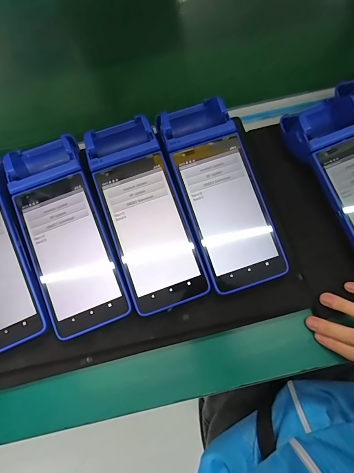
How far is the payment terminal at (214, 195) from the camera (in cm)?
32.8
